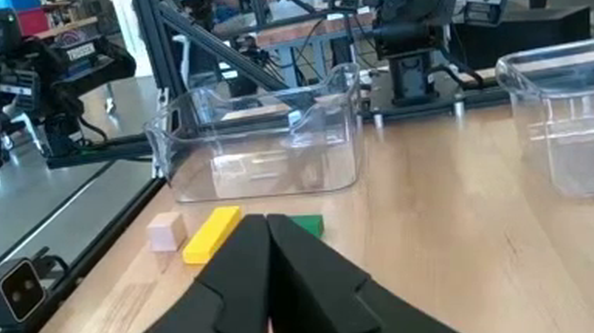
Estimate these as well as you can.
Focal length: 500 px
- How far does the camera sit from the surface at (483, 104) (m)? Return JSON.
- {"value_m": 0.707}
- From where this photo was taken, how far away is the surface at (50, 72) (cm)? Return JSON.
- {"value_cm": 80.0}
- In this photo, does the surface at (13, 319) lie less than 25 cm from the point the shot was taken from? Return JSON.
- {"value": false}
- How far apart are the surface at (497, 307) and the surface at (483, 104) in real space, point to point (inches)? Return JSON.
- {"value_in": 16.3}
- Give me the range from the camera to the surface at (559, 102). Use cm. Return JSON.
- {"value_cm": 42.1}
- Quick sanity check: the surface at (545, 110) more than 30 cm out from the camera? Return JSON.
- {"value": true}
